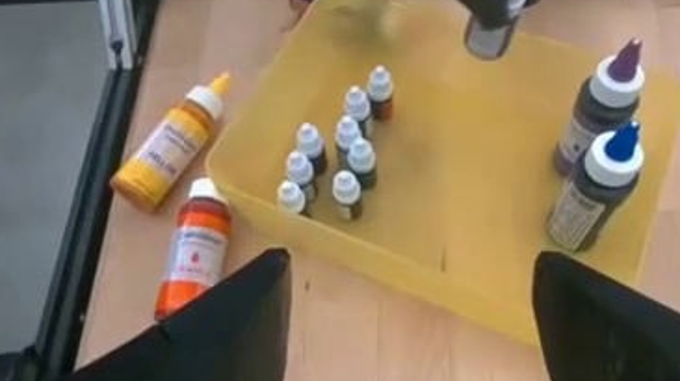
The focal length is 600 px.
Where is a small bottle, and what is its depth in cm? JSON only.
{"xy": [599, 186], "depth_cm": 32.7}
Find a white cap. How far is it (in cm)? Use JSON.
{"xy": [348, 190], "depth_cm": 38.3}
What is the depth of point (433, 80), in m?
0.47
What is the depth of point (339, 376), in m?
0.36
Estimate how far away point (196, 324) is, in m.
0.07
